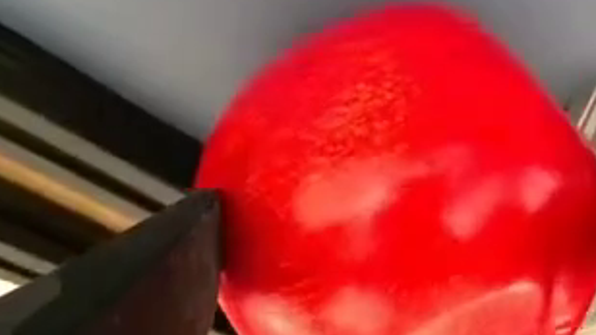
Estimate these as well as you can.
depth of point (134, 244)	3.3 in
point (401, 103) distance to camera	3.8 in
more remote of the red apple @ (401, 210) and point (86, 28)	point (86, 28)
